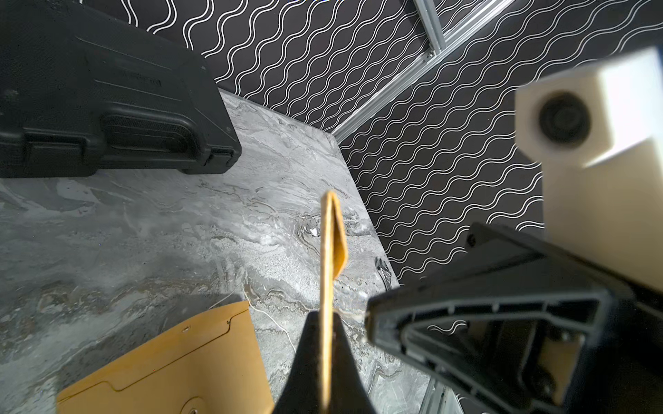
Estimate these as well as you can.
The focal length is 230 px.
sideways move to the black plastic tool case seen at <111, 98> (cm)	left: 21.5
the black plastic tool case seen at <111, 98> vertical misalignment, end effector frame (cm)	up: 6.5
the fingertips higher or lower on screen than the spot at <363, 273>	lower
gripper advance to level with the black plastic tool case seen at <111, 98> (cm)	18.5
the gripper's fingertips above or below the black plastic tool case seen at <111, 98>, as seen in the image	below
